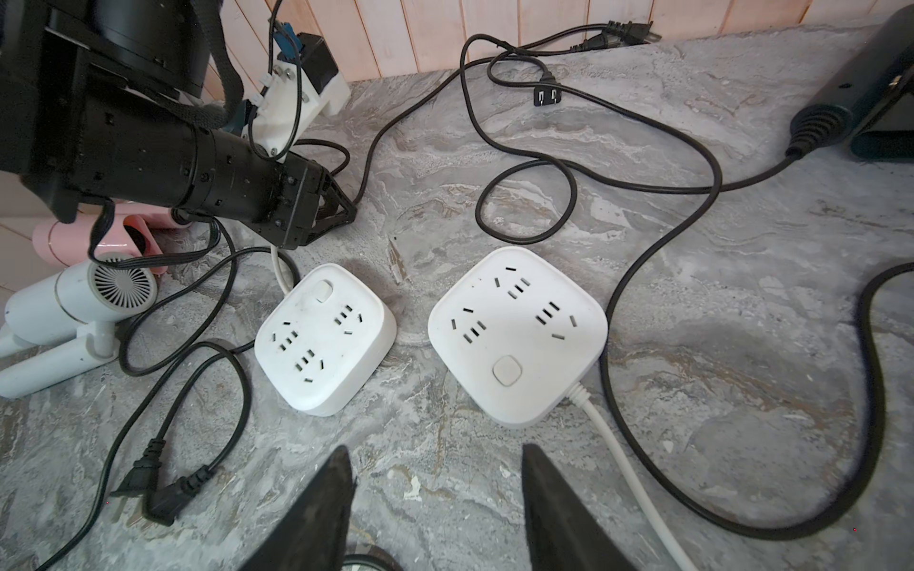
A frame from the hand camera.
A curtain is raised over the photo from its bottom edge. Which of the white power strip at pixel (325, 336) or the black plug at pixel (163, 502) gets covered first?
The black plug
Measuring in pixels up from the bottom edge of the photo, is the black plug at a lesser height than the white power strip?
Yes
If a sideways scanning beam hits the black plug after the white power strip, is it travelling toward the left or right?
Left
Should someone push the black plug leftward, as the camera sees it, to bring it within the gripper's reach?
No
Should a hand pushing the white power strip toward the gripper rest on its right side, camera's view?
No
